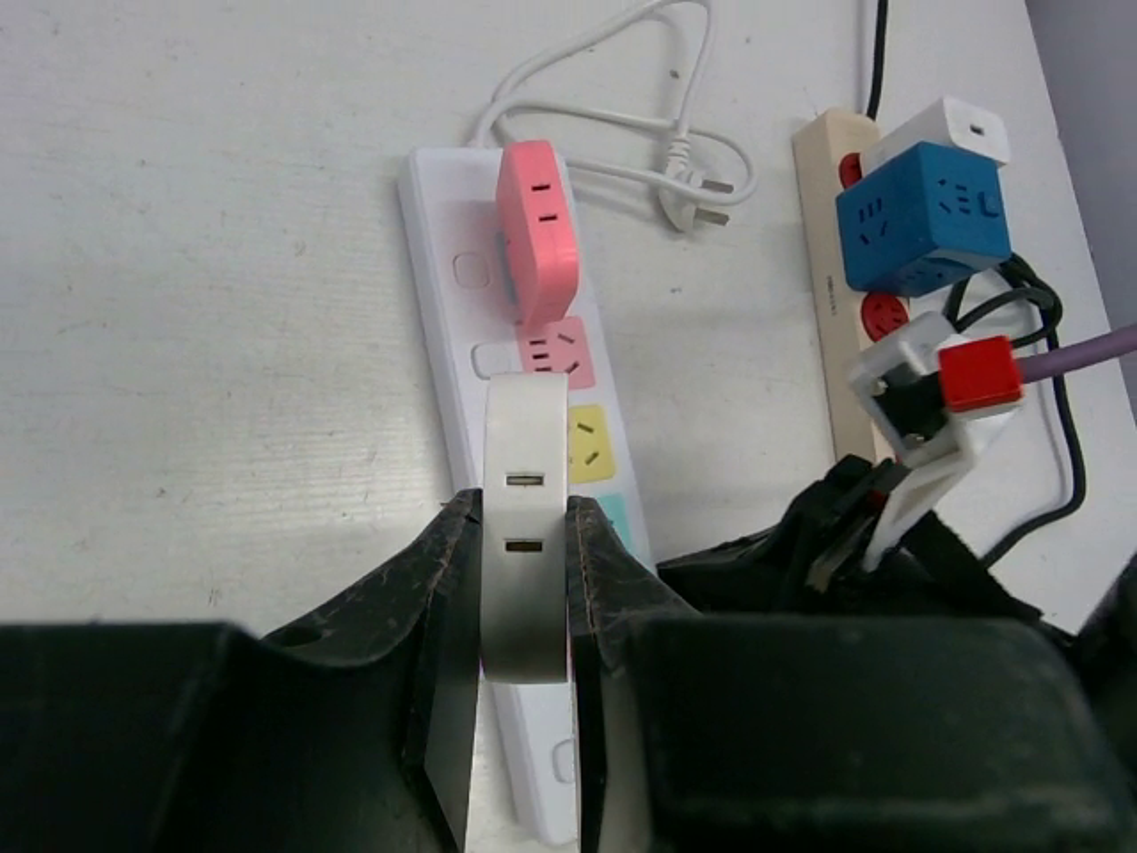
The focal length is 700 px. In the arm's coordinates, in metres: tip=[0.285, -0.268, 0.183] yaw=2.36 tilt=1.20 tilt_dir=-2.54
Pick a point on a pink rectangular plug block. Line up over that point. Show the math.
Pink rectangular plug block: at (539, 223)
Where the gripper would land: (373, 568)
Offset right in the picture ≈ 0.033 m
Offset up in the picture ≈ 0.120 m
Picture right, in the arm's axes = (cos(yaw), sin(yaw)) = (cos(2.36), sin(2.36)) = (-0.710, 0.704)
Picture up, in the arm's axes = (-sin(yaw), cos(yaw)) = (-0.704, -0.710)
Move = offset right * picture right + offset up * picture up = 0.033 * (-0.710, 0.704) + 0.120 * (-0.704, -0.710) = (-0.108, -0.062) m
New position = tip + move = (0.285, -0.268) + (-0.108, -0.062) = (0.177, -0.330) m
Distance to move = sqrt((-0.108)^2 + (-0.062)^2) = 0.125 m
Already lined up (within 0.02 m)? 0.125 >= 0.02, so no
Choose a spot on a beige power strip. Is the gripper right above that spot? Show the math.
Beige power strip: at (828, 265)
Where the gripper would land: (373, 568)
Offset right in the picture ≈ 0.249 m
Offset up in the picture ≈ 0.185 m
Picture right, in the arm's axes = (cos(yaw), sin(yaw)) = (cos(2.36), sin(2.36)) = (-0.710, 0.704)
Picture up, in the arm's axes = (-sin(yaw), cos(yaw)) = (-0.704, -0.710)
Move = offset right * picture right + offset up * picture up = 0.249 * (-0.710, 0.704) + 0.185 * (-0.704, -0.710) = (-0.307, 0.044) m
New position = tip + move = (0.285, -0.268) + (-0.307, 0.044) = (-0.022, -0.224) m
Distance to move = sqrt((-0.307)^2 + 0.044^2) = 0.310 m
Lined up (within 0.02 m)? 0.310 >= 0.02, so no
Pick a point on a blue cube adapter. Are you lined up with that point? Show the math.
Blue cube adapter: at (926, 217)
Where the gripper would land: (373, 568)
Offset right in the picture ≈ 0.240 m
Offset up in the picture ≈ 0.173 m
Picture right, in the arm's axes = (cos(yaw), sin(yaw)) = (cos(2.36), sin(2.36)) = (-0.710, 0.704)
Picture up, in the arm's axes = (-sin(yaw), cos(yaw)) = (-0.704, -0.710)
Move = offset right * picture right + offset up * picture up = 0.240 * (-0.710, 0.704) + 0.173 * (-0.704, -0.710) = (-0.292, 0.046) m
New position = tip + move = (0.285, -0.268) + (-0.292, 0.046) = (-0.007, -0.222) m
Distance to move = sqrt((-0.292)^2 + 0.046^2) = 0.296 m
Lined up (within 0.02 m)? 0.296 >= 0.02, so no
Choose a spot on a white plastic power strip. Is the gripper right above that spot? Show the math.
White plastic power strip: at (443, 354)
Where the gripper would land: (373, 568)
Offset right in the picture ≈ 0.017 m
Offset up in the picture ≈ 0.088 m
Picture right, in the arm's axes = (cos(yaw), sin(yaw)) = (cos(2.36), sin(2.36)) = (-0.710, 0.704)
Picture up, in the arm's axes = (-sin(yaw), cos(yaw)) = (-0.704, -0.710)
Move = offset right * picture right + offset up * picture up = 0.017 * (-0.710, 0.704) + 0.088 * (-0.704, -0.710) = (-0.074, -0.051) m
New position = tip + move = (0.285, -0.268) + (-0.074, -0.051) = (0.211, -0.319) m
Distance to move = sqrt((-0.074)^2 + (-0.051)^2) = 0.090 m
Lined up (within 0.02 m)? 0.090 >= 0.02, so no
